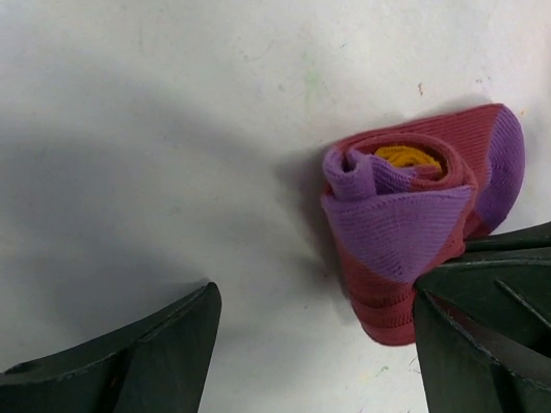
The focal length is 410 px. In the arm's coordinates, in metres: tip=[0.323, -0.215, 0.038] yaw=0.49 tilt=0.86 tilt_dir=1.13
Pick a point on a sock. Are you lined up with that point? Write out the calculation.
Sock: at (419, 186)
Where the gripper would land if it went straight down: (271, 271)
Offset right in the image: about 0.037 m
Offset up in the image: about 0.038 m
Image right, in the arm's axes = (cos(yaw), sin(yaw)) = (cos(0.49), sin(0.49)) = (0.882, 0.471)
Image up, in the arm's axes = (-sin(yaw), cos(yaw)) = (-0.471, 0.882)
Move = offset right * image right + offset up * image up = 0.037 * (0.882, 0.471) + 0.038 * (-0.471, 0.882) = (0.015, 0.051) m
New position = tip + move = (0.323, -0.215) + (0.015, 0.051) = (0.338, -0.164) m
Length of the move = sqrt(0.015^2 + 0.051^2) = 0.053 m
Lined up (within 0.02 m)? 0.053 >= 0.02, so no
